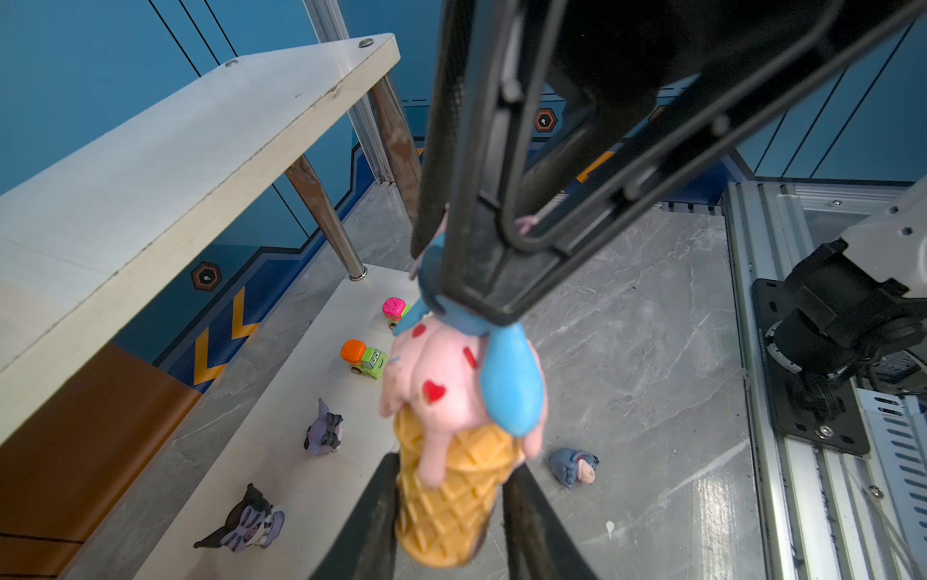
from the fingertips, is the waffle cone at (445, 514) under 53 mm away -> yes
